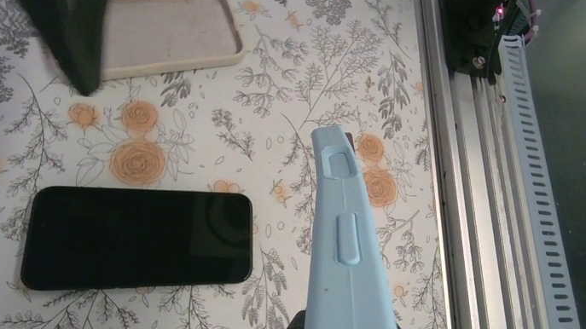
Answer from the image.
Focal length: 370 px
After flipping this image so top swaps with bottom, is the phone on the left or right? -> left
To group a napkin with the phone, which side of the photo, right or left, should it be placed on? -> left
